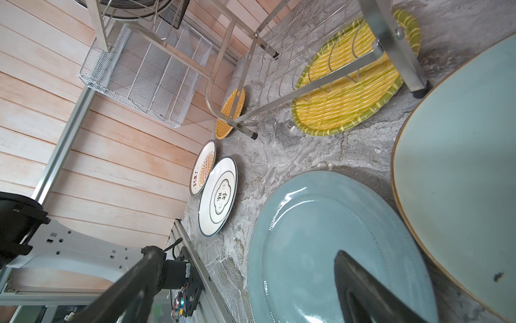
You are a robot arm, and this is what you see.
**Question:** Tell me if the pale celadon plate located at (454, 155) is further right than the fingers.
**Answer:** Yes

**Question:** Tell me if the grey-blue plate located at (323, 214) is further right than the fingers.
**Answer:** Yes

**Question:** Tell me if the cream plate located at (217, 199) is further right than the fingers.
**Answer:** No

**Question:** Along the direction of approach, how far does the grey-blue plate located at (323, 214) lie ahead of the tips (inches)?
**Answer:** About 4.4 inches

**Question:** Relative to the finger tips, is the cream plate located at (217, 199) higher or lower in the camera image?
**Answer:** Higher

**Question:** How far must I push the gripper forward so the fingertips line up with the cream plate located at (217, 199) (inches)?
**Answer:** About 13.1 inches

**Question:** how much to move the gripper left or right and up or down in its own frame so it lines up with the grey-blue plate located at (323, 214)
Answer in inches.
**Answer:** 4.0 inches right; 2.9 inches down

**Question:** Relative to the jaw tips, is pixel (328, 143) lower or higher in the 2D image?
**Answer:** Higher

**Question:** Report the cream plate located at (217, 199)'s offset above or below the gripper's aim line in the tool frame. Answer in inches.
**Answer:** 9.0 inches down

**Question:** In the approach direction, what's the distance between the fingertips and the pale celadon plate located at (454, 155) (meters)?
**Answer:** About 0.079 meters

